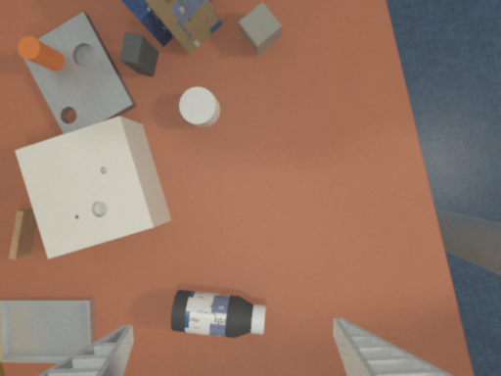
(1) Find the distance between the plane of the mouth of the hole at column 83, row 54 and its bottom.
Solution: 7 millimetres
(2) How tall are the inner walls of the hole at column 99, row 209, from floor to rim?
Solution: 8 millimetres
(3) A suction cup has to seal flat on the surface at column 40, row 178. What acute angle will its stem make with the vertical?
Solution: 0 degrees
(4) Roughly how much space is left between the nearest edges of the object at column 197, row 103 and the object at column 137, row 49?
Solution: 49 millimetres
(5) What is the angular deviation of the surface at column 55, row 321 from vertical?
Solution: 90 degrees
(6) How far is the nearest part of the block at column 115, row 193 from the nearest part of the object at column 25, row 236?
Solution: 35 millimetres
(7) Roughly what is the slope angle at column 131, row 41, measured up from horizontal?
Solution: 0 degrees
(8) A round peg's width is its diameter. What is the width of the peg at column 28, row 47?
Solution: 24 millimetres
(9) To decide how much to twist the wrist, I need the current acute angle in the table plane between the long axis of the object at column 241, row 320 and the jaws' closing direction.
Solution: 6 degrees
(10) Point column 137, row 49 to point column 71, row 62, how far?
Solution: 101 millimetres
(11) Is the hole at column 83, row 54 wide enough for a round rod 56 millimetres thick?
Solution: No
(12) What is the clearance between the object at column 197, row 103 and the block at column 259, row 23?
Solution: 67 millimetres
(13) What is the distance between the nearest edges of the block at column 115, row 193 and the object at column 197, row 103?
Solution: 53 millimetres
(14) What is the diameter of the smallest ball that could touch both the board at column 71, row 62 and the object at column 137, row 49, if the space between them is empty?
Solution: 19 millimetres
